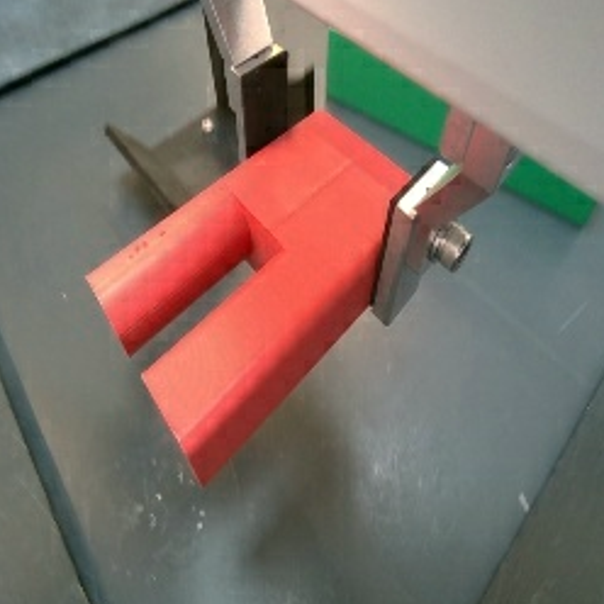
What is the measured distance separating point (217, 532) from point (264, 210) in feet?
0.41

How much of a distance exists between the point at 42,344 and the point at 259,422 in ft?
0.63

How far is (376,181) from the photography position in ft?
0.48

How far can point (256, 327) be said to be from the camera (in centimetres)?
11.6

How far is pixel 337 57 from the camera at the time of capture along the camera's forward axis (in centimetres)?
33.5

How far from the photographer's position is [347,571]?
17.9 cm

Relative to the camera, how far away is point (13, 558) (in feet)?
0.53

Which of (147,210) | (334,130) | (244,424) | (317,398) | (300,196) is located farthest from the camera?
(147,210)

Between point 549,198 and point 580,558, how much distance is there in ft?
0.65

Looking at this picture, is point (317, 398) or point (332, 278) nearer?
point (332, 278)

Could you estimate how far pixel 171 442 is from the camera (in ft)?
0.69

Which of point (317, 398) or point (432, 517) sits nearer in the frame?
point (432, 517)

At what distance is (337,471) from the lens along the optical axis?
201 millimetres

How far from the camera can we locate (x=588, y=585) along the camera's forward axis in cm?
14.8

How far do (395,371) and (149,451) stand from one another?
14.4cm

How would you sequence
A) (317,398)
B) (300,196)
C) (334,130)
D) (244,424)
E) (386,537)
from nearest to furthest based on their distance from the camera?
(244,424)
(300,196)
(334,130)
(386,537)
(317,398)

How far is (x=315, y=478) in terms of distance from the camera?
199 mm

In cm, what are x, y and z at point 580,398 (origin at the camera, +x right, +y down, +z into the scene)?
(16.0, 4.1, 21.9)

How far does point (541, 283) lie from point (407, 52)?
0.24 m

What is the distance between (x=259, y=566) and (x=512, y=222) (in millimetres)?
248

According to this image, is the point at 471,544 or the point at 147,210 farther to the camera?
the point at 147,210

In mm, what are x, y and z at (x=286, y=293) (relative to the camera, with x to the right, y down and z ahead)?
(-5, -2, 122)

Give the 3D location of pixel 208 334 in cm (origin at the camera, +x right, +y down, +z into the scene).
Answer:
(-2.8, 0.7, 11.4)
